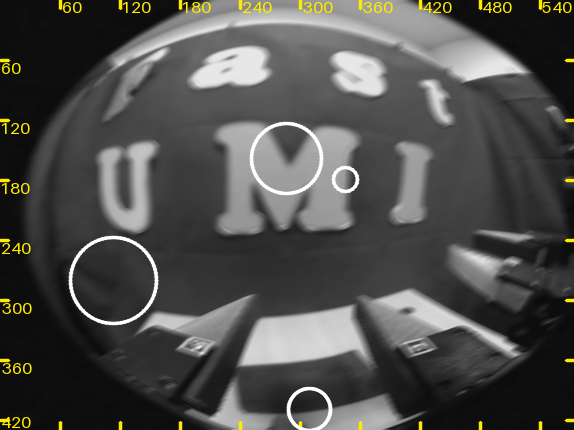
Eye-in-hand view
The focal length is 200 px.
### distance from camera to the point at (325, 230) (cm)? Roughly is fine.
Approximately 55 centimetres.

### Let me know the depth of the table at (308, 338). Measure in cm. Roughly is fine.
Looks like 52 centimetres.

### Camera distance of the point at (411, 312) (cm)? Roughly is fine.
48 centimetres or so.

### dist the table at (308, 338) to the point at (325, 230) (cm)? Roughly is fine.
The distance is about 43 centimetres.

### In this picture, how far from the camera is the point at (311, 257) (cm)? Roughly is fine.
About 57 centimetres.

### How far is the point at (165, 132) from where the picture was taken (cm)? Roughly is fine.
Roughly 44 centimetres.

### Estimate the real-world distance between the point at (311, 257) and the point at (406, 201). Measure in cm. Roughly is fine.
Estimated: 38 centimetres.

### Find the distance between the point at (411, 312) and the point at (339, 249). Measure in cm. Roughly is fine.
Best guess: 39 centimetres.

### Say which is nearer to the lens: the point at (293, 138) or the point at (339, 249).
The point at (293, 138) is closer to the camera.

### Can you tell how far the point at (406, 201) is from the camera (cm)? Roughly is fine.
That's 54 centimetres.

